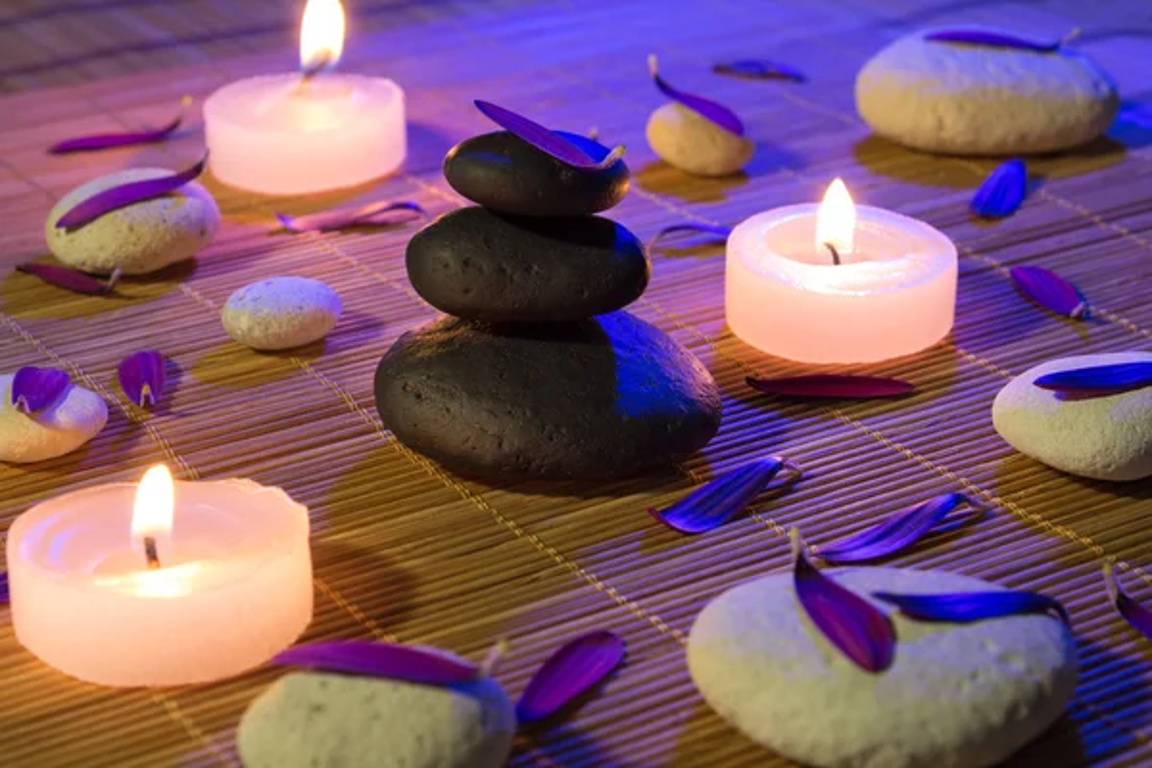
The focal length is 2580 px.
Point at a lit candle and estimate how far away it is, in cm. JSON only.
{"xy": [840, 283], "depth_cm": 45.3}
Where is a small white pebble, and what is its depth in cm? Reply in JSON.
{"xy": [281, 313], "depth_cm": 45.6}
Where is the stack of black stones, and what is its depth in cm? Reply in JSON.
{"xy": [538, 331], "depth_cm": 42.0}
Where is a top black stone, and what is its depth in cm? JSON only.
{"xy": [532, 177], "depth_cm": 40.4}
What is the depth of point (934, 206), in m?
0.523
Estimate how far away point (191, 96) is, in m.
0.592
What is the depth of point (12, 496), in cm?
41.4
